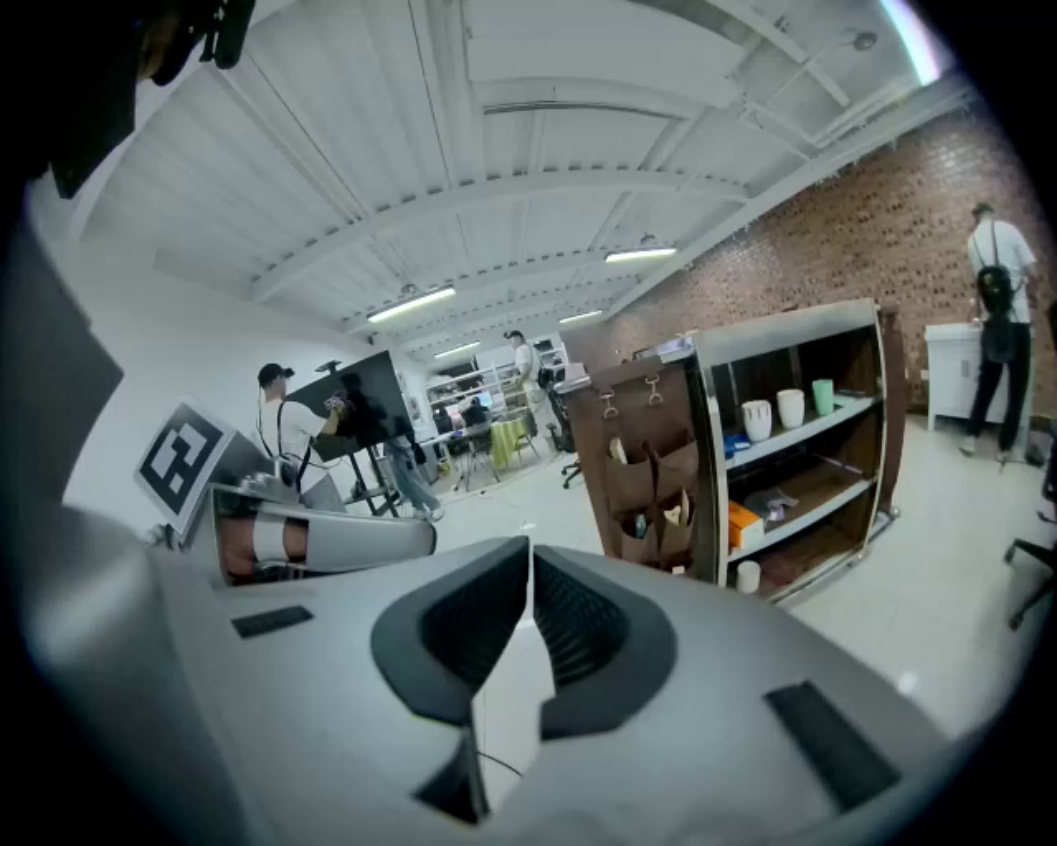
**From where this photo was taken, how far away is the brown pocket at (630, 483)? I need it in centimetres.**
51.2

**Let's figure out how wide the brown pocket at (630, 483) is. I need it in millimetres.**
105

